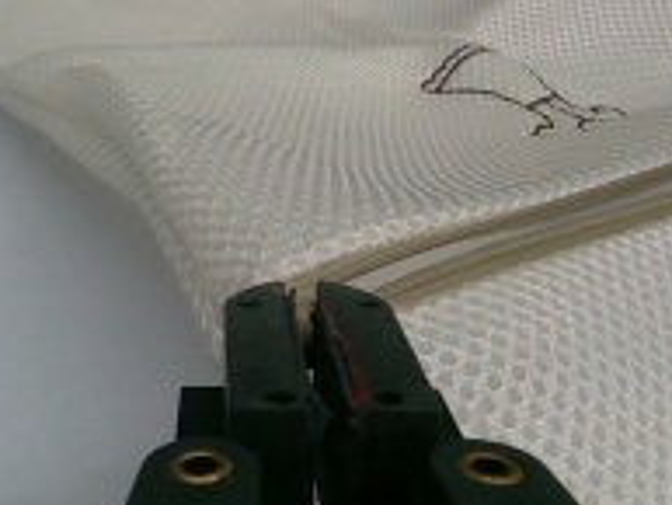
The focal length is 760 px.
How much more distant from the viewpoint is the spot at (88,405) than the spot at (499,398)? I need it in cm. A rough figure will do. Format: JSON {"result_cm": 5}
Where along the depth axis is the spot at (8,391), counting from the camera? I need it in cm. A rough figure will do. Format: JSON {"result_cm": 21}
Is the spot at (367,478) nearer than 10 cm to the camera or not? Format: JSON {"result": true}
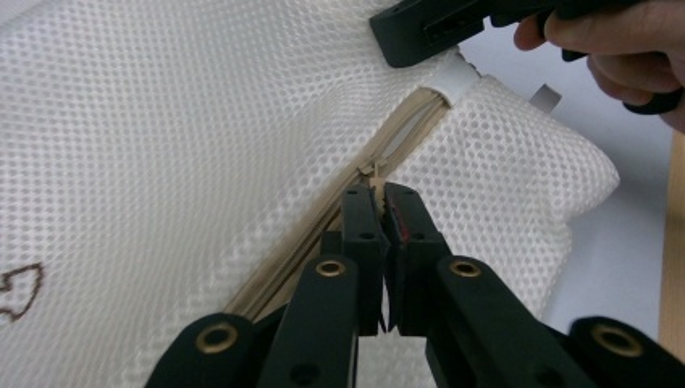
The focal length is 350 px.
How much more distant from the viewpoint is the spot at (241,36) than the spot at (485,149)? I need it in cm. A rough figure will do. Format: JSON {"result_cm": 5}
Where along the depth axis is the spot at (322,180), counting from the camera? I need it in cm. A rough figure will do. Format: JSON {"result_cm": 12}
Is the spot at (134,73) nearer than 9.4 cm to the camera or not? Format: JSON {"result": false}
